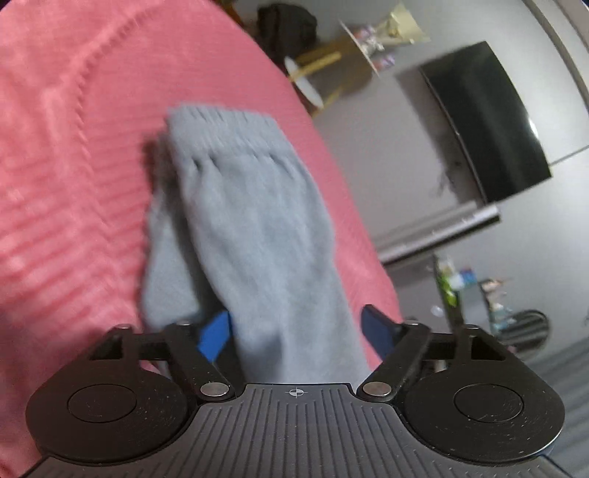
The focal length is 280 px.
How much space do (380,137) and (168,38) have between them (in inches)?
63.91

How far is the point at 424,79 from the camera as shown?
1390mm

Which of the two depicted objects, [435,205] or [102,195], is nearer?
[102,195]

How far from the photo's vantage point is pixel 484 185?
1.369 meters

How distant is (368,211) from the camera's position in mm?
1814

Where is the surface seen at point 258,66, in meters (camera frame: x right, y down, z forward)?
(-0.071, -0.315, 0.410)

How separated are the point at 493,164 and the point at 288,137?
1517mm

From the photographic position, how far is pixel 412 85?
56.68 inches

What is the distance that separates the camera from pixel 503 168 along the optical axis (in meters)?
1.286

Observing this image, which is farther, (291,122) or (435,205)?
(435,205)

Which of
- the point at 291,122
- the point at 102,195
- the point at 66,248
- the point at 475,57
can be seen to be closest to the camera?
the point at 66,248

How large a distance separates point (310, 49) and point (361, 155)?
2.582 feet

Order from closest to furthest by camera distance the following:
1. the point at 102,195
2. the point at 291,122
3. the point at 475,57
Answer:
1. the point at 102,195
2. the point at 291,122
3. the point at 475,57

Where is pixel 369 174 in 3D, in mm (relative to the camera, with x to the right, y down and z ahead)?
(457, -470, 1737)

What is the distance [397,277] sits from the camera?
149.8 centimetres

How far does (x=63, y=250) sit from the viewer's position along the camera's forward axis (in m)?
0.093

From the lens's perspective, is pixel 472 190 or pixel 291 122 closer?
pixel 291 122

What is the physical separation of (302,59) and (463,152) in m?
1.138

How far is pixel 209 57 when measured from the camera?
291 millimetres

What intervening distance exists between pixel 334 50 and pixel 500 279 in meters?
1.781

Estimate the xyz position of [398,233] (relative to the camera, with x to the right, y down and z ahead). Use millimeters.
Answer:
(663, -87, 1769)

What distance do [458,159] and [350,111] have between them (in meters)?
0.763

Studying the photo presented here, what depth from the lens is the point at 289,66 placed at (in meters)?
1.332
